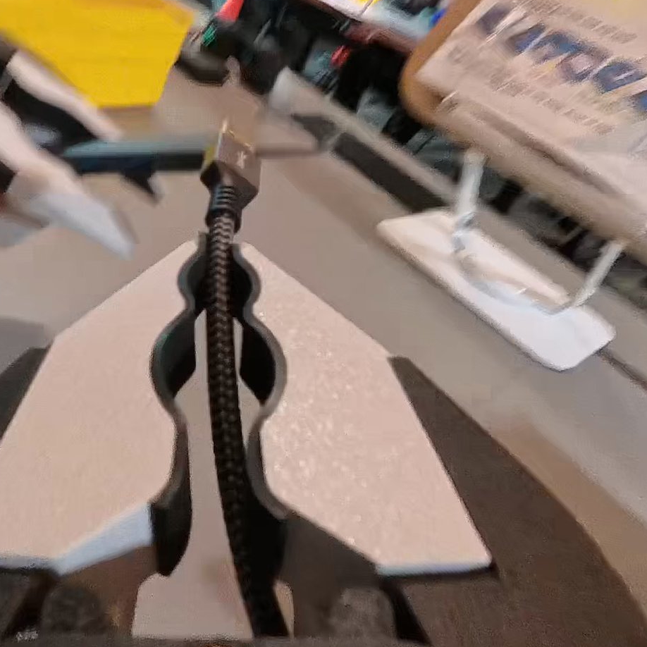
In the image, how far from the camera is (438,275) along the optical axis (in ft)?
1.896

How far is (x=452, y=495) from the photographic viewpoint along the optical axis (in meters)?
0.077

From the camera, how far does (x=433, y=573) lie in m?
0.068

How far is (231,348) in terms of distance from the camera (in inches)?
4.55

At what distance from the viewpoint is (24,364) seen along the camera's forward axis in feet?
0.279

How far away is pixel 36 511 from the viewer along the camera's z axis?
2.55 inches

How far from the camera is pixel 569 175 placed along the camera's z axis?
0.475 metres

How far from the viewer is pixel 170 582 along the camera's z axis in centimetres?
23.7
